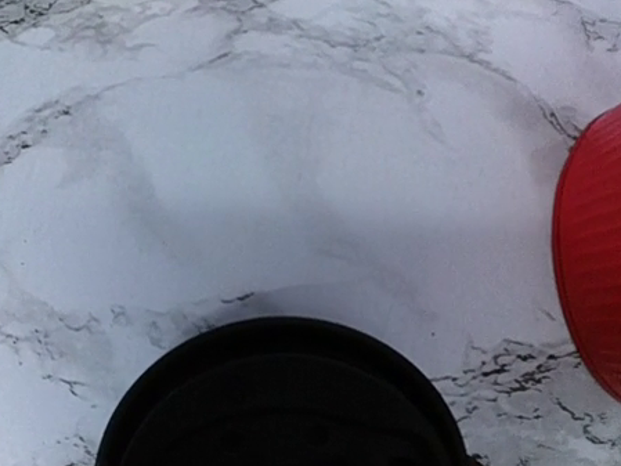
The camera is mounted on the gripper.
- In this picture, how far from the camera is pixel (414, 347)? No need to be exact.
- about 12 cm
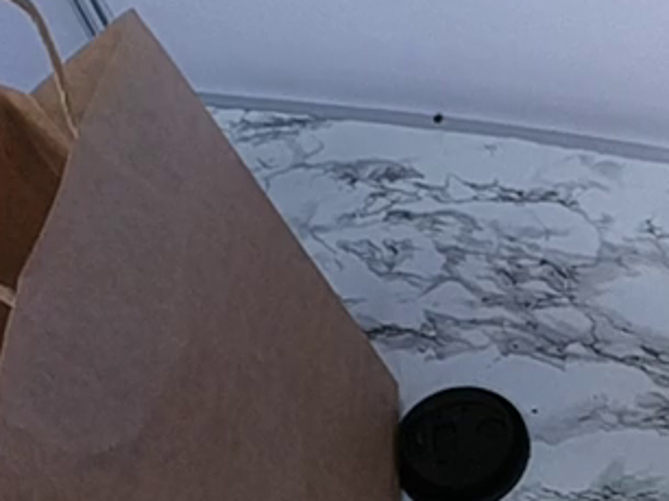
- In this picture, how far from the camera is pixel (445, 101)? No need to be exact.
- about 73 cm
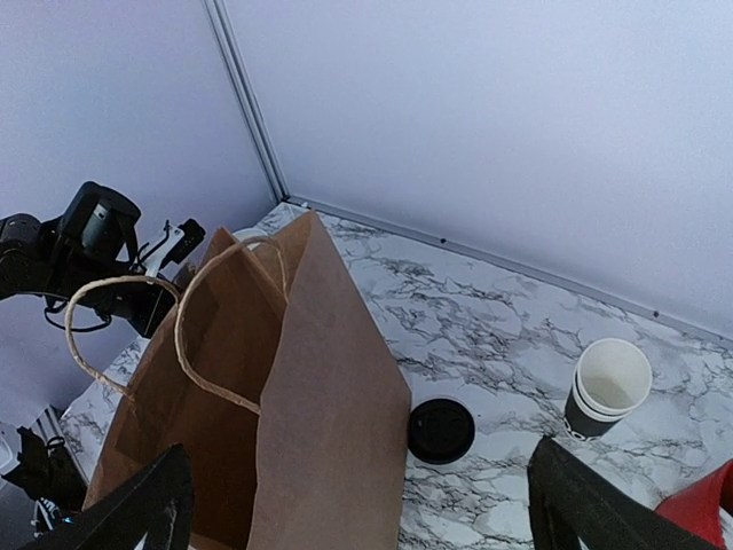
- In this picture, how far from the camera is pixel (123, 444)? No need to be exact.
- about 21 cm
